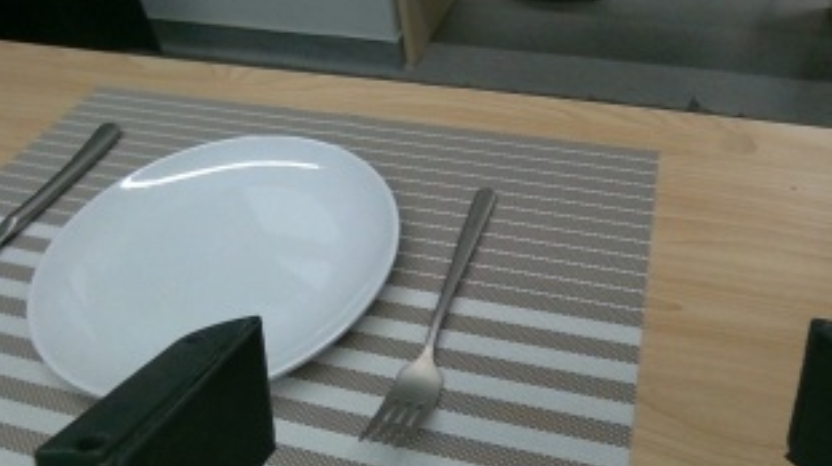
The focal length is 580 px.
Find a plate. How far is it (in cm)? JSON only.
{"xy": [247, 228], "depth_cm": 35.1}
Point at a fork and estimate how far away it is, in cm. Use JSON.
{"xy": [410, 403], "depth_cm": 27.4}
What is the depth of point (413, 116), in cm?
42.6
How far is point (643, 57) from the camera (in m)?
1.55
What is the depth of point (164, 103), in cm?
45.2
